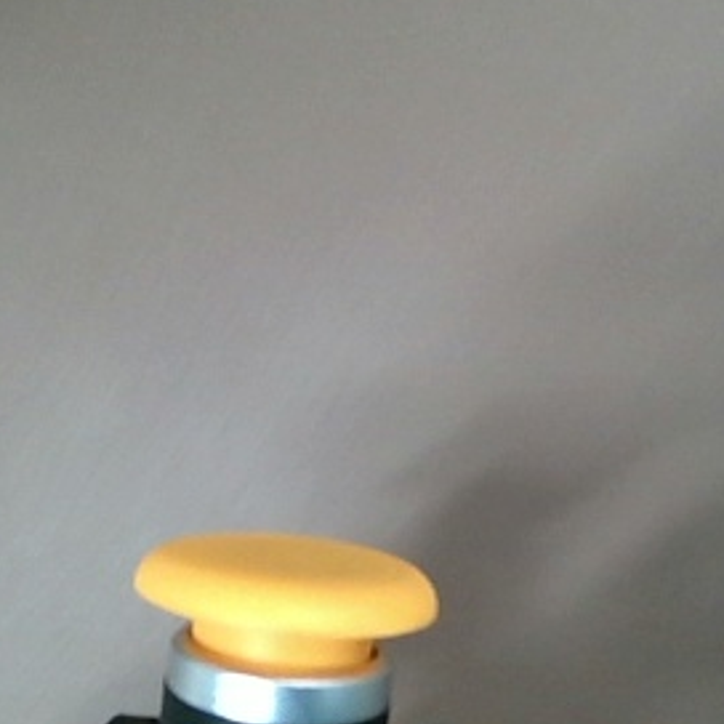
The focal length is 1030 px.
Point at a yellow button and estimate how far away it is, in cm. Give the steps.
Location: (280, 605)
Endpoints: (158, 604), (435, 604)
Size in pixels = 435 - 158 = 277 px
Real size ≈ 3.5 cm
Distance from the camera = focal length × real size / size in pixels = 1030 × 3.5 / 277 = 13.0 cm
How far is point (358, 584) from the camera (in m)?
0.131
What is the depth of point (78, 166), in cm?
22.2
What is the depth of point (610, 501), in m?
0.206
